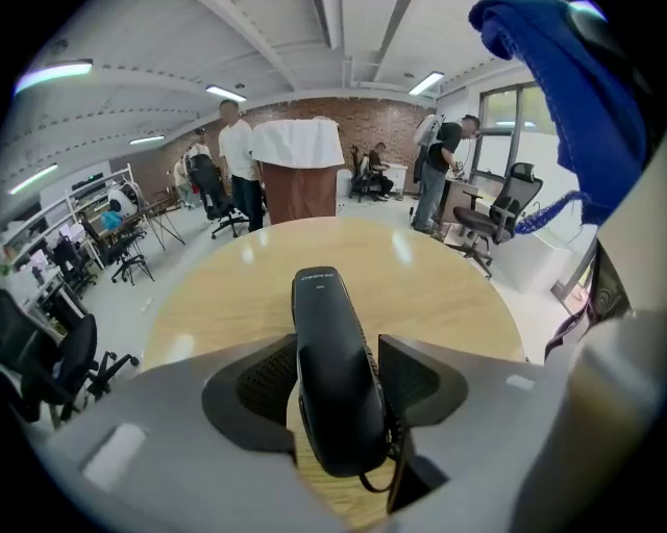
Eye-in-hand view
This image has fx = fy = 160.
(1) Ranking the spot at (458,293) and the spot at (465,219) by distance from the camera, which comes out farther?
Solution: The spot at (465,219) is farther.
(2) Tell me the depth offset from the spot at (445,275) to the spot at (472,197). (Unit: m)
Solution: By about 1.026 metres.
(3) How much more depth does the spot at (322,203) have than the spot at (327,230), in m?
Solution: Just about 0.456 metres.
